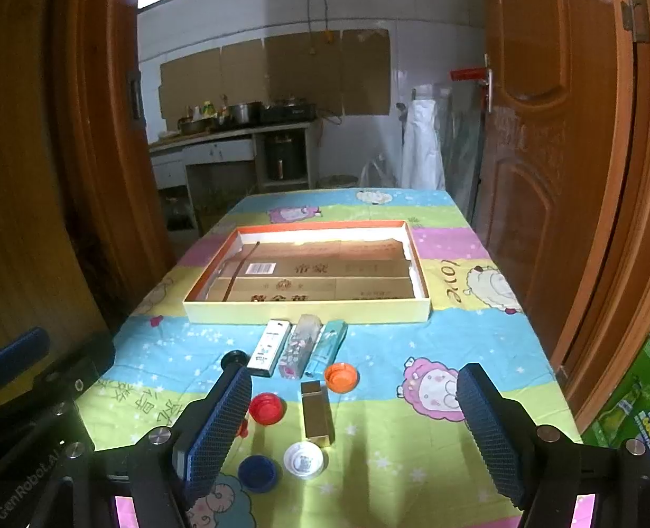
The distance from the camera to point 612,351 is 441 millimetres.
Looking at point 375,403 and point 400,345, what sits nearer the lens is point 375,403.
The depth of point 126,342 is 362 millimetres.
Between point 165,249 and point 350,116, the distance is 1985 millimetres.
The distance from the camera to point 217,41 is 1946 millimetres.
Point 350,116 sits 2165 millimetres from the camera.
